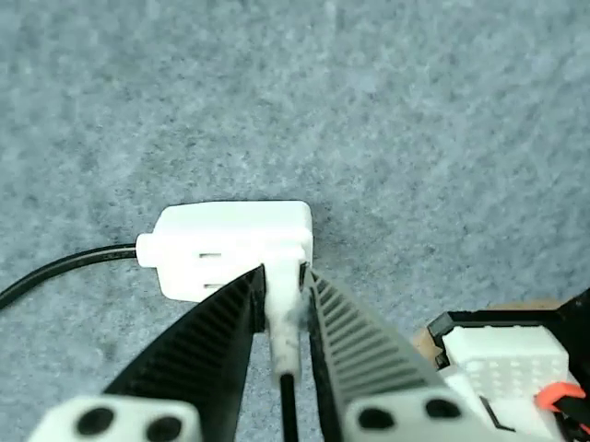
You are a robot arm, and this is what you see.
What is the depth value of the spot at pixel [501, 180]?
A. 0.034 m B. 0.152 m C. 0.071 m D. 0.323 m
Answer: B. 0.152 m
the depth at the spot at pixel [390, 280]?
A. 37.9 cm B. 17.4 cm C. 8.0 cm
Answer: B. 17.4 cm
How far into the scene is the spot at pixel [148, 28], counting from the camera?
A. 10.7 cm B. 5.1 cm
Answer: A. 10.7 cm
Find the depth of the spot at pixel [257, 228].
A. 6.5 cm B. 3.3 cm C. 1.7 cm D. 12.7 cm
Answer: D. 12.7 cm
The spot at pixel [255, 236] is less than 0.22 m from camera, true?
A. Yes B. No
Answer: A. Yes
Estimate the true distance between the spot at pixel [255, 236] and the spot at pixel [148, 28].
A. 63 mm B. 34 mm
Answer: A. 63 mm
